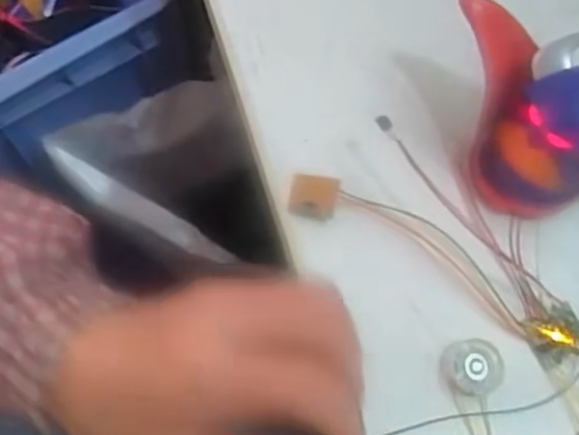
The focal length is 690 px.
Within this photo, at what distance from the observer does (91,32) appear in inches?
19.28

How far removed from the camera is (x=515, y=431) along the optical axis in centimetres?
32.2

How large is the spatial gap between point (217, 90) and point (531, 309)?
11.50 inches

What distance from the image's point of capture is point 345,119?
38.2 cm

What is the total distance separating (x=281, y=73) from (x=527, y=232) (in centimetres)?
16.0

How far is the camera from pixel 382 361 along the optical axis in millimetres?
339

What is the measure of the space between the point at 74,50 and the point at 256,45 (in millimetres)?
161

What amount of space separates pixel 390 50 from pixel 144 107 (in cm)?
21.8

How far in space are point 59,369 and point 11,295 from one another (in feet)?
0.124

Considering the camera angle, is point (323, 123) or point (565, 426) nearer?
point (565, 426)

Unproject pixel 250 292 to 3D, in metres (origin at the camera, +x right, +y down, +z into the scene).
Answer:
(-0.015, 0.029, 0.268)

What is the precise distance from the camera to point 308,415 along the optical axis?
23.6 centimetres

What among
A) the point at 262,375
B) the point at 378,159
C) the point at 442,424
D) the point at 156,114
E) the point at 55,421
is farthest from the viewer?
the point at 156,114

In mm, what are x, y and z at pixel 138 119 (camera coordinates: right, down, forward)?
(-117, -76, 542)

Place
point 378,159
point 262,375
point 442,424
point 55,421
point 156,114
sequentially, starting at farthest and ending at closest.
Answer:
1. point 156,114
2. point 378,159
3. point 442,424
4. point 55,421
5. point 262,375

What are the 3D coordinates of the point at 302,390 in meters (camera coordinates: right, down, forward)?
(0.005, 0.058, 0.235)

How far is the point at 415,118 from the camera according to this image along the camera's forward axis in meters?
0.381

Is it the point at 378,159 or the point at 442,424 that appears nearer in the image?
the point at 442,424

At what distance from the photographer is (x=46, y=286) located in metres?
0.290

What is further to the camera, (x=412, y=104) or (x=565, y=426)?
(x=412, y=104)

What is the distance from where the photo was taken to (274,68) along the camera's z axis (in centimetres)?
39.4

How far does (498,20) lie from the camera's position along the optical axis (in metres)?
0.328

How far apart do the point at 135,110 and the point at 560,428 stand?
37.1cm
